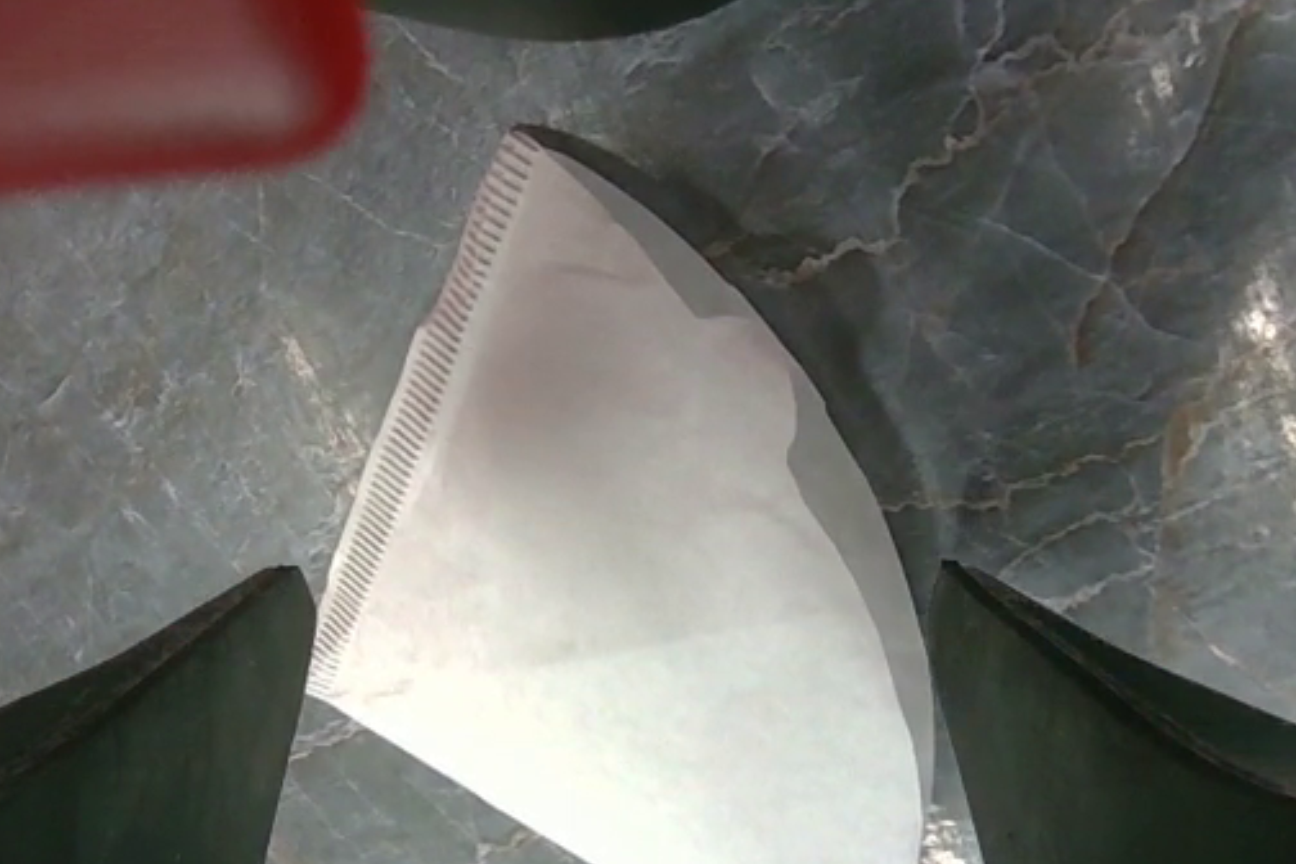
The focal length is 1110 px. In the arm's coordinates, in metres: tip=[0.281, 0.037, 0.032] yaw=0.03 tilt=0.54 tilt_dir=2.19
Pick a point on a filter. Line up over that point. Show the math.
Filter: pixel (631, 590)
Spot straight below the gripper: (649, 543)
Gap right in the image ≈ -0.003 m
Gap up in the image ≈ -0.009 m
Image right, in the arm's axes = (cos(yaw), sin(yaw)) = (cos(0.03), sin(0.03)) = (1.000, 0.030)
Image up, in the arm's axes = (-sin(yaw), cos(yaw)) = (-0.030, 1.000)
Move = gap right × image right + gap up × image up = -0.003 × (1.000, 0.030) + (-0.009) × (-0.030, 1.000) = (-0.003, -0.009) m
Goal = tip + move = (0.281, 0.037) + (-0.003, -0.009) = (0.278, 0.028) m
Distance to move = √((-0.003)² + (-0.009)²) = 0.009 m
Already lined up (within 0.02 m)? 0.009 < 0.02, so yes
